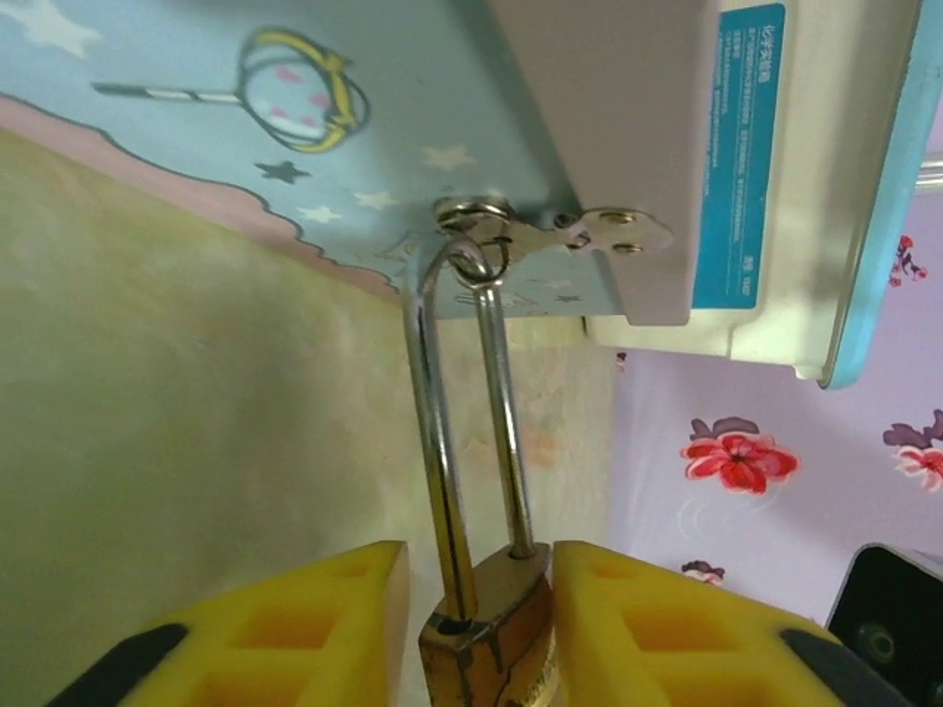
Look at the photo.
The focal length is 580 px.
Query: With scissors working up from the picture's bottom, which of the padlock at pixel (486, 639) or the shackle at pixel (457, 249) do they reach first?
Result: The padlock
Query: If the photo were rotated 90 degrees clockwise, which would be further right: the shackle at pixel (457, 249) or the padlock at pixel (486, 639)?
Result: The shackle
